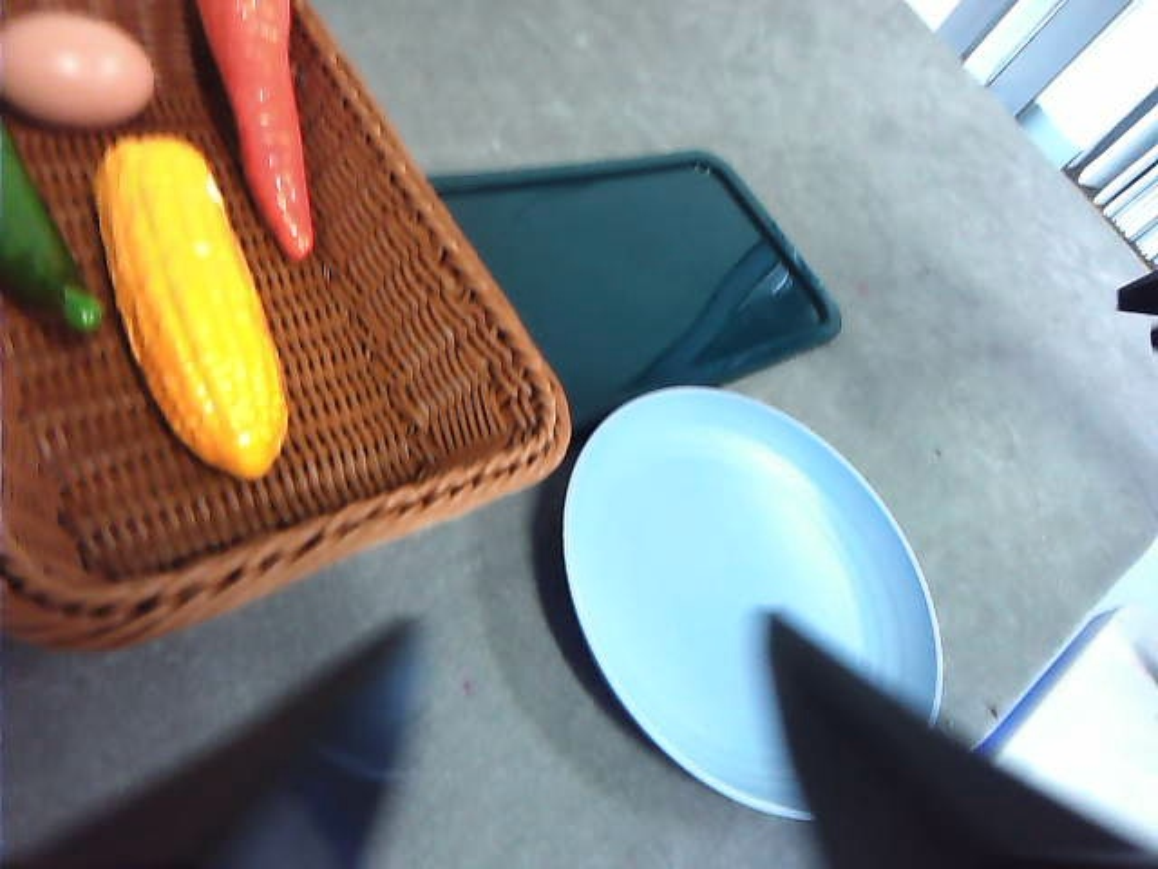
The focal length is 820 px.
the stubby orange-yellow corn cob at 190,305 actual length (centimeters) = 13.5
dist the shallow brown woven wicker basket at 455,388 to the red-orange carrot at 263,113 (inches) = 5.7
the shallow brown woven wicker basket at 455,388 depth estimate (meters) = 0.340
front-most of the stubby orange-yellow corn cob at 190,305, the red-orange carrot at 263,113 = stubby orange-yellow corn cob
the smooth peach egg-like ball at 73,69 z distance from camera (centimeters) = 32.5
